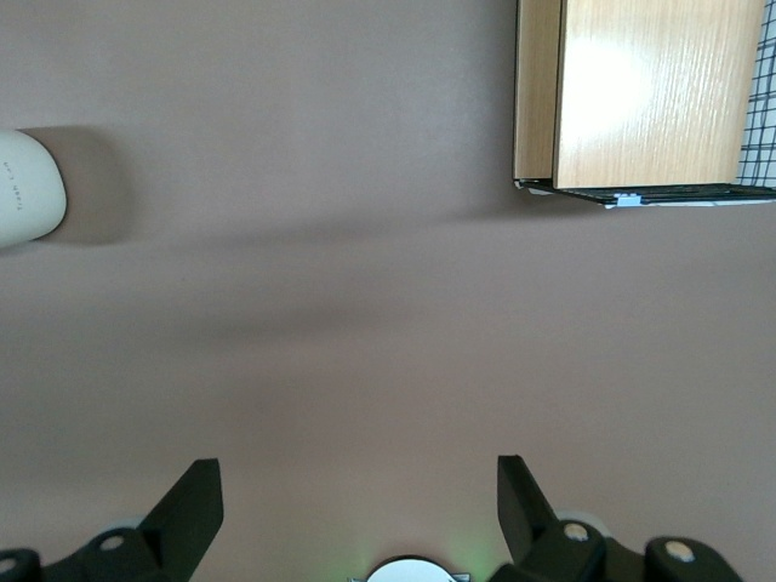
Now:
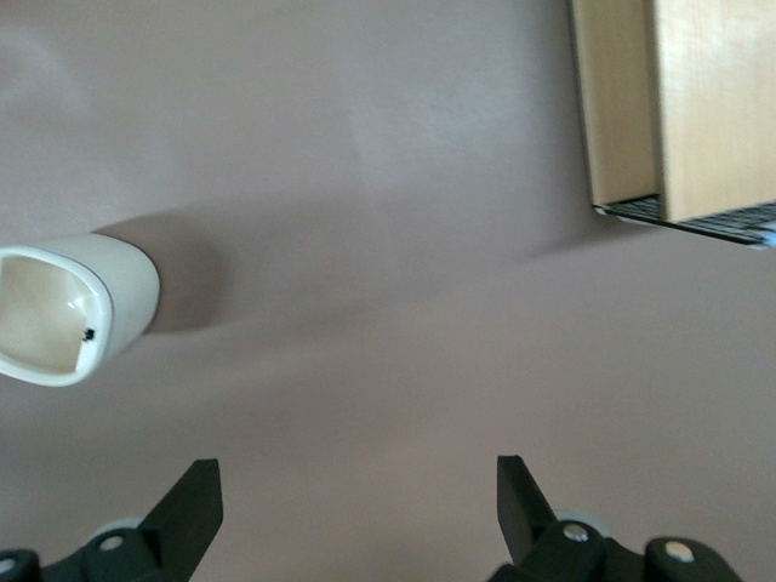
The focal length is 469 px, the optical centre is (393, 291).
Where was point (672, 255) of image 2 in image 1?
[589, 243]
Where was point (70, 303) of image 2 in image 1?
out of view
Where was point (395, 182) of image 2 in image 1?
[319, 125]
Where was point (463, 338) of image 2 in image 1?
[372, 297]
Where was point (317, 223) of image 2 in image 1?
[236, 155]
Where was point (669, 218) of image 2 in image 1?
[559, 181]
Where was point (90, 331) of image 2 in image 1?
out of view
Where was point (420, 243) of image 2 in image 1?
[337, 191]
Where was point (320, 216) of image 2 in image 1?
[240, 148]
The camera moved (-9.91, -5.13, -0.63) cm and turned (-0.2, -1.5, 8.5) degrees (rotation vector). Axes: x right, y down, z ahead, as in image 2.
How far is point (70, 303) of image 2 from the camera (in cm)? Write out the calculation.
Same point in image 1: out of view, so can't triangulate
Depth ≈ 51.4 cm
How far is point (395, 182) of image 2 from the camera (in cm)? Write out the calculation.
Same point in image 1: (319, 125)
Lens distortion: small
Without the rotation = (319, 125) rotated by (0.2, 1.5, -8.5) degrees = (308, 136)
Disparity in x = 308 - 395 = -87 px
Pixels from centre = 308 - 393 = -85 px
Depth = (focal length · move right - pixels from centre · move ahead) / disparity = (469 · (-9.91) - (-85) · (-0.63)) / (-87) = (-4647.79 - 53.55) / (-87) = -4701.34 / (-87) = 54.0 cm
